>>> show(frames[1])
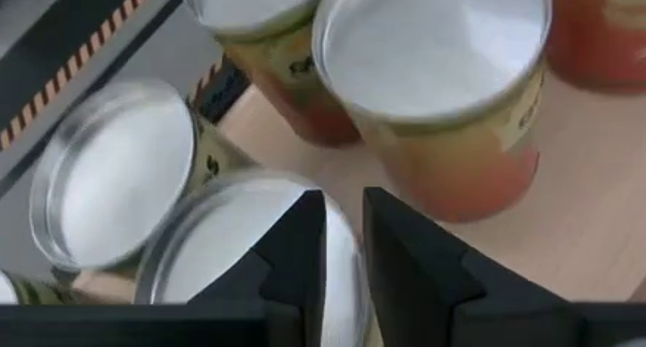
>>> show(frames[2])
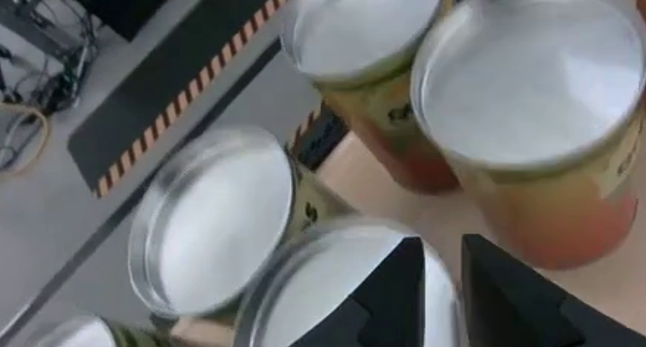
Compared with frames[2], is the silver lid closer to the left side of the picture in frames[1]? Yes.
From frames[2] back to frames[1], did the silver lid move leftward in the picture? Yes.
